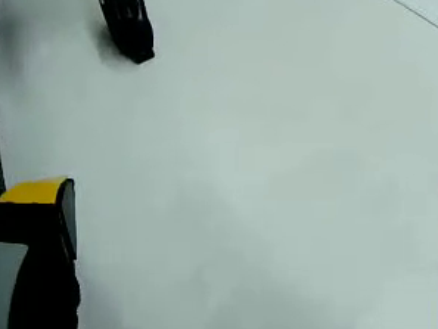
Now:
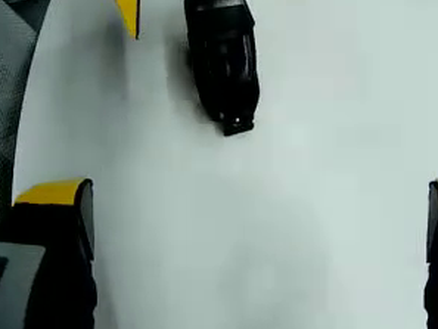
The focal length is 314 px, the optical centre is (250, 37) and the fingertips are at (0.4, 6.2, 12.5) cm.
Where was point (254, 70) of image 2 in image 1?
[146, 16]
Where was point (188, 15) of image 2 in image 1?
out of view
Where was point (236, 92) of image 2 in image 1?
[138, 30]
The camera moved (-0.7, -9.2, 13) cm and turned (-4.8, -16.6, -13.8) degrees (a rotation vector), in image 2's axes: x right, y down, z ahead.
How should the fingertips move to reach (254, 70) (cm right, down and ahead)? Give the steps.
Same point in image 1: (146, 16)
Lens distortion: small
With the camera's turn undone = (146, 16) rotated by (4.8, 16.6, 13.8) degrees = (250, -22)
Parallax in y = -22 - 70 = -92 px
Pixels from centre = -22 - 37 = -59 px
Depth = (focal length * move down - pixels from centre * move ahead) / parallax = (314 * (-9.2) - (-59) * 13) / (-92) = (-2888.8 - (-767)) / (-92) = -2121.8 / (-92) = 23.1 cm
Right of the camera = (x - centre x) * depth / focal length = (254 - 250) * 23.1 / 314 = 0.3 cm
Down from the camera = (y - centre y) * depth / focal length = (70 - 37) * 23.1 / 314 = 2.4 cm
From the fingertips = (right, down, depth) - fingertips = (0.3, 2.4, 23.1) - (0.4, 6.2, 12.5) = (-0.1, -3.8, 10.6) cm
Would closing now pinch that exact spot? no
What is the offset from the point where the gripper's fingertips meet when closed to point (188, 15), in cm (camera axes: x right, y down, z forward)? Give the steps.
Same point in image 1: out of view, so can't triangulate
Depth by eye ≈ 21.5 cm
Right of the camera ≈ -4.4 cm
Down from the camera ≈ -1.6 cm
From the fingertips = (right, down, depth) - fingertips = (-4.4, -1.6, 21.5) - (0.4, 6.2, 12.5) = (-4.8, -7.8, 9.0) cm
Would closing now pinch that exact spot? no
